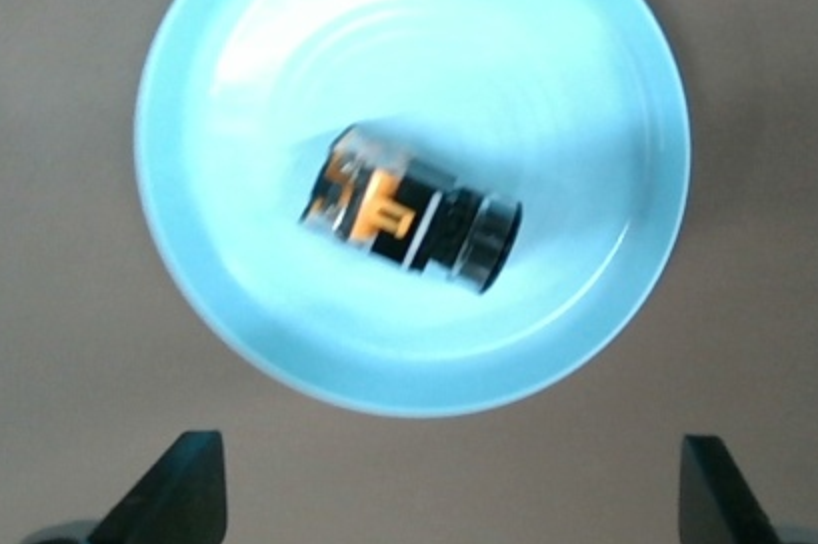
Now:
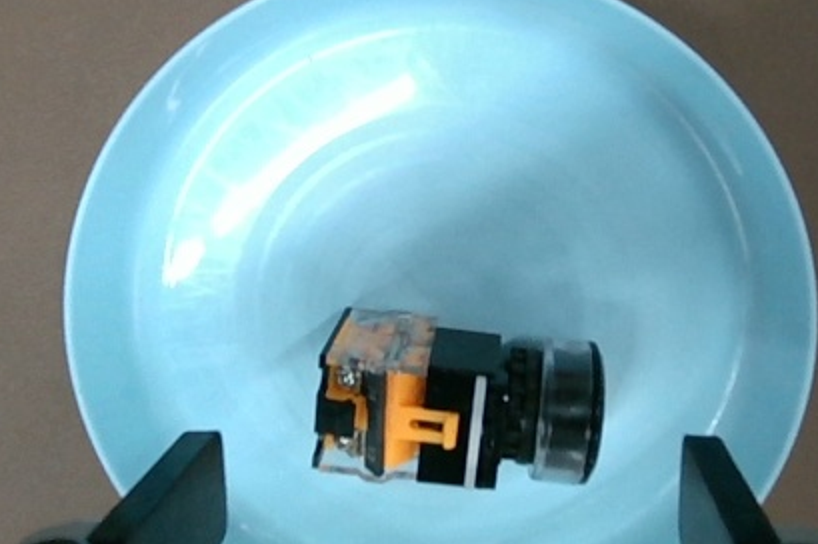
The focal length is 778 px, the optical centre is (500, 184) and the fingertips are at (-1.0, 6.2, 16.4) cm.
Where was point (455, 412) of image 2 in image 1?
[413, 210]
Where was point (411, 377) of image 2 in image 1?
[390, 177]
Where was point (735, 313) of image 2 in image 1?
[625, 215]
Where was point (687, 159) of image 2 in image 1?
[626, 96]
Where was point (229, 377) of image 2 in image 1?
[250, 149]
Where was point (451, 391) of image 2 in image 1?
[415, 195]
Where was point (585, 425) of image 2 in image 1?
[495, 253]
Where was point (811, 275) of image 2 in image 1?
[682, 203]
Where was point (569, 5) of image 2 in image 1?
out of view
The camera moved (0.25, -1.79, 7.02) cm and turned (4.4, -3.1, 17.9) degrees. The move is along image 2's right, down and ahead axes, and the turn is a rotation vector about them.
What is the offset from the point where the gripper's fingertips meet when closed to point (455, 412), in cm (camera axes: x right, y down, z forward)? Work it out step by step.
Same point in image 1: (413, 210)
Lens distortion: small
Without the rotation = (413, 210) rotated by (-4.4, 3.1, -17.9) degrees = (476, 288)
Disparity in y = 288 - 412 = -124 px
Pixels from centre = 288 - 184 = 104 px
Depth = (focal length * move down - pixels from centre * move ahead) / disparity = (778 * (-1.79) - 104 * 7.02) / (-124) = (-1392.62 - 730.08) / (-124) = -2122.7 / (-124) = 17.1 cm
Right of the camera = (x - centre x) * depth / focal length = (455 - 500) * 17.1 / 778 = -1.0 cm
Down from the camera = (y - centre y) * depth / focal length = (412 - 184) * 17.1 / 778 = 5.0 cm
Offset = (right, down, depth) - fingertips = (-1.0, 5.0, 17.1) - (-1.0, 6.2, 16.4) = (0.0, -1.2, 0.7) cm
Between the fingers? maybe
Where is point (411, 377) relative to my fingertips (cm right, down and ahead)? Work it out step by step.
Same point in image 1: (390, 177)
Lens distortion: small
Without the rotation = (390, 177) rotated by (-4.4, 3.1, -17.9) degrees = (444, 263)
Disparity in y = 263 - 377 = -114 px
Pixels from centre = 263 - 184 = 79 px
Depth = (focal length * move down - pixels from centre * move ahead) / disparity = (778 * (-1.79) - 79 * 7.02) / (-114) = (-1392.62 - 554.58) / (-114) = -1947.2 / (-114) = 17.1 cm
Right of the camera = (x - centre x) * depth / focal length = (411 - 500) * 17.1 / 778 = -2.0 cm
Down from the camera = (y - centre y) * depth / focal length = (377 - 184) * 17.1 / 778 = 4.2 cm
Offset = (right, down, depth) - fingertips = (-2.0, 4.2, 17.1) - (-1.0, 6.2, 16.4) = (-1.0, -2.0, 0.7) cm
Between the fingers? no
